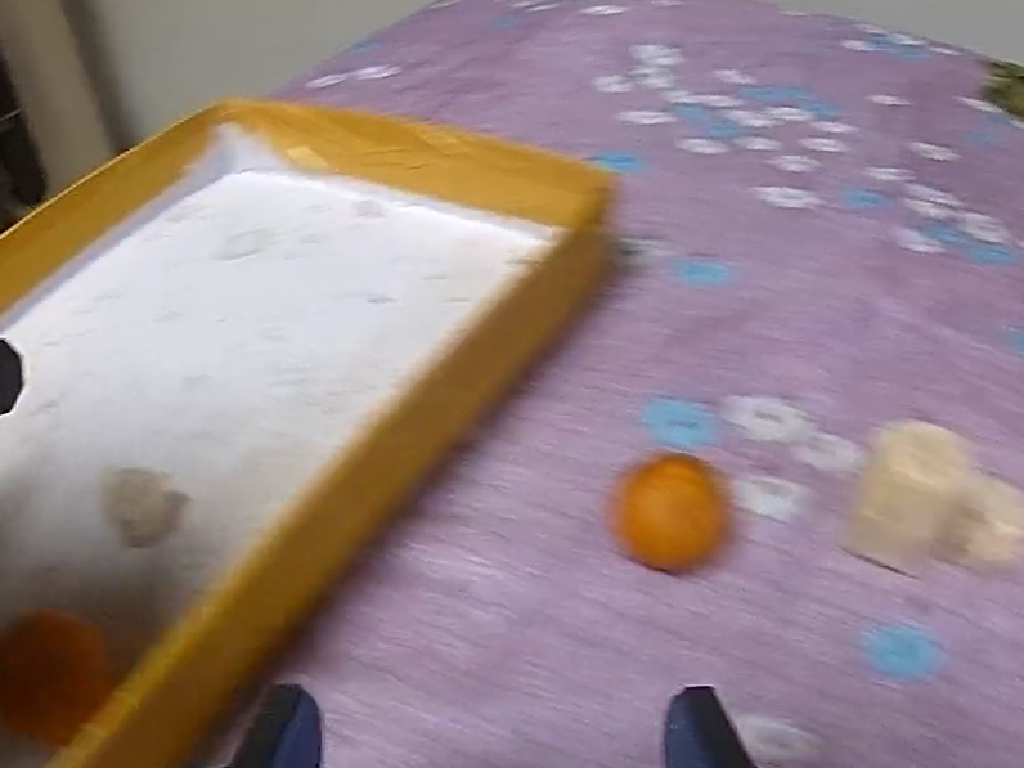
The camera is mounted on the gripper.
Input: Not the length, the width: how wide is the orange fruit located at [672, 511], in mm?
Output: Roughly 30 mm.
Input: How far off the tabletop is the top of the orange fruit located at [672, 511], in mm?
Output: Roughly 24 mm.
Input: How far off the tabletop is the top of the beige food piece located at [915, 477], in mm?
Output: Roughly 31 mm.
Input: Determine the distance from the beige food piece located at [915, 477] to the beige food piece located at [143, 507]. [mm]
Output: Roughly 220 mm.
